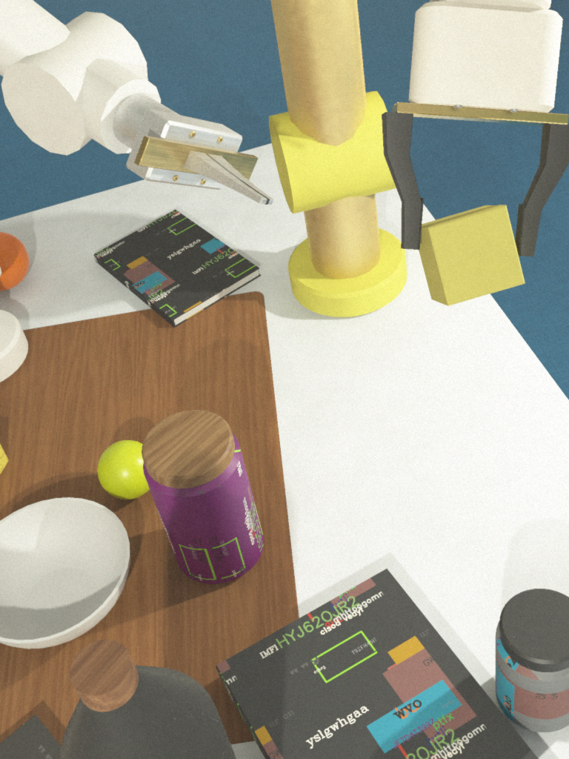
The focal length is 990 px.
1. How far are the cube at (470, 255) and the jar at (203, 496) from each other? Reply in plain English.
Straight line: 12 in.
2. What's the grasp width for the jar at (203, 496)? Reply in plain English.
Just about 3 in.
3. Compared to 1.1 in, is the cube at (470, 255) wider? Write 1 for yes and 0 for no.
1
